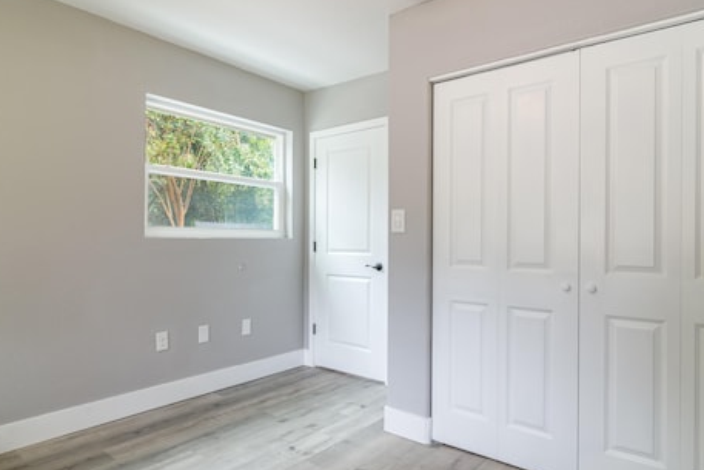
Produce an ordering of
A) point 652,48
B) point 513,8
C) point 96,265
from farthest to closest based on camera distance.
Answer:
point 96,265
point 513,8
point 652,48

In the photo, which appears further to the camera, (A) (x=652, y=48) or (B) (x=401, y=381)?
(B) (x=401, y=381)

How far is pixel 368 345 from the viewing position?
11.6 ft

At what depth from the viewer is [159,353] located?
9.44 feet

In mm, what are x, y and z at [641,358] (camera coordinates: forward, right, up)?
(1822, 1191, -507)

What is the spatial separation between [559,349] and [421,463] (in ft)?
2.89

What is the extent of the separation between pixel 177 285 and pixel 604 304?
252cm

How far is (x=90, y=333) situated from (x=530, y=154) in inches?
103

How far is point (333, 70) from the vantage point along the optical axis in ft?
11.2

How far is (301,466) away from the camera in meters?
2.14

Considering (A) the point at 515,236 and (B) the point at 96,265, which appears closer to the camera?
(A) the point at 515,236

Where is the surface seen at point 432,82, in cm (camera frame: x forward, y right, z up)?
(242, 44, 83)

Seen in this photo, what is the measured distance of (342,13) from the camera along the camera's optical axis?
255 cm

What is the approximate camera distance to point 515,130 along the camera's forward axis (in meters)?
2.15

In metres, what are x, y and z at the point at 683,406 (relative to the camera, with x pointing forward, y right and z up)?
(1.73, 1.30, -0.67)

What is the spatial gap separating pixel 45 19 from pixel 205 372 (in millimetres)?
2367

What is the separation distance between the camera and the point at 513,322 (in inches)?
84.9

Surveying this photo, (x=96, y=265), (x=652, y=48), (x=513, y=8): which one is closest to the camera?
(x=652, y=48)

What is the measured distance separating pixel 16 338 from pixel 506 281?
2.53m

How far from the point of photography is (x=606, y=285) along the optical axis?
1.91m

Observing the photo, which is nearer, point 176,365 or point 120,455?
point 120,455

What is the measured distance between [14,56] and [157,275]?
55.9 inches

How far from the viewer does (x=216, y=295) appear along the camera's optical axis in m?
3.22
